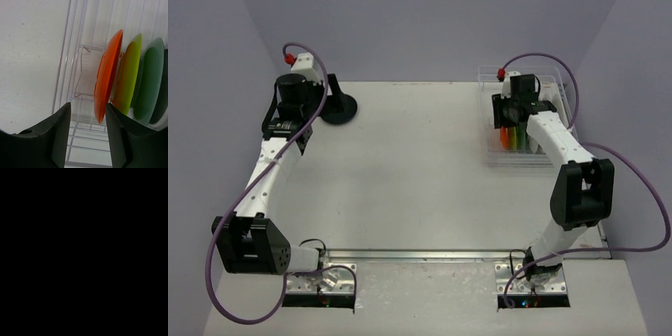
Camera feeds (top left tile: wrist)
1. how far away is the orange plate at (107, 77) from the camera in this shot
Roughly 15 centimeters
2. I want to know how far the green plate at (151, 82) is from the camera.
Roughly 16 centimeters
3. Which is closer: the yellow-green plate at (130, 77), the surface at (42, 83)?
The yellow-green plate at (130, 77)
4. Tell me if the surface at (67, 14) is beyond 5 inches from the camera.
Yes
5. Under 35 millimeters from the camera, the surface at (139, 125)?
No
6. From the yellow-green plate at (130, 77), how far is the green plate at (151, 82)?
Roughly 3 centimeters
